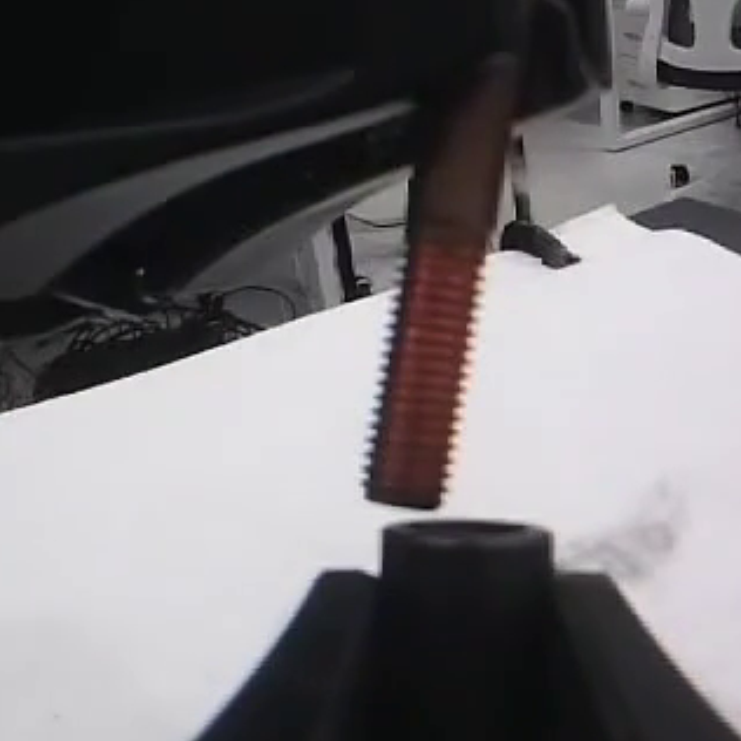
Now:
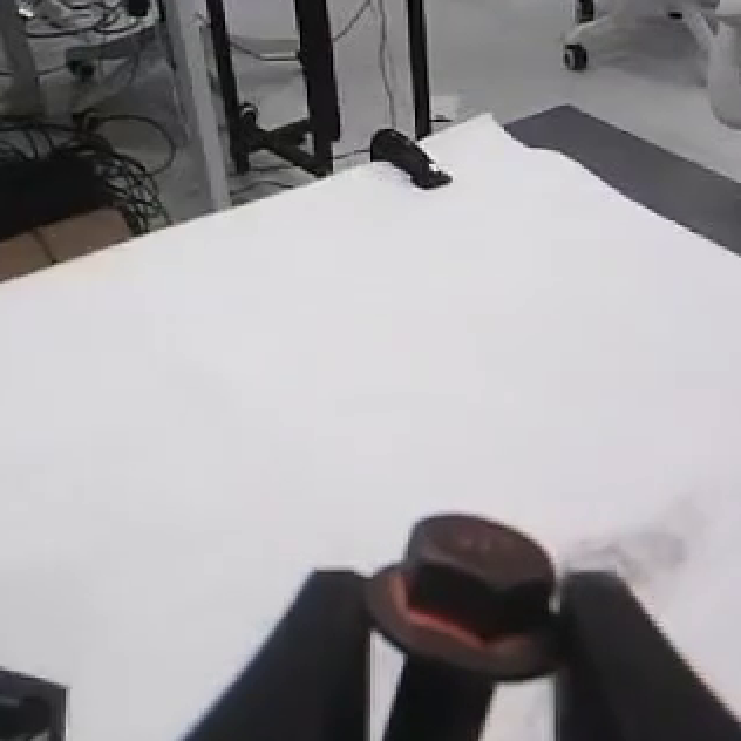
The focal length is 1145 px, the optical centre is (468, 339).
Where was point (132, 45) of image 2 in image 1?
hidden
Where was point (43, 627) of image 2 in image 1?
[231, 620]
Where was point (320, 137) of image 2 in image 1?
hidden
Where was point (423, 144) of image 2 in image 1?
[553, 231]
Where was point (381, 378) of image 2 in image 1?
[530, 414]
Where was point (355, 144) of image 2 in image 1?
hidden
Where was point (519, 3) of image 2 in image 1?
[615, 175]
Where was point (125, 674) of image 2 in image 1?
hidden
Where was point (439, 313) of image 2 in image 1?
[581, 361]
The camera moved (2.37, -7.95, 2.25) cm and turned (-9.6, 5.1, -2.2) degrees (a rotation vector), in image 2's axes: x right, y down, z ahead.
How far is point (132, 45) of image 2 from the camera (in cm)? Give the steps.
Match in image 1: hidden, so can't triangulate
Depth ≈ 294.7 cm
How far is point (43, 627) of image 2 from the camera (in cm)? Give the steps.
Match in image 1: (231, 620)
Lens distortion: small
Corrected for the turn = (231, 620) rotated by (9.6, -5.1, 2.2) degrees = (123, 416)
Shift in y = 416 − 627 = -211 px
Pixels from centre = 416 − 339 = 77 px
Depth = (focal length × move down − pixels from centre × move ahead) / shift = (1145 × (-7.95) − 77 × 2.25) / (-211) = (-9102.75 − 173.25) / (-211) = -9276 / (-211) = 44.0 cm
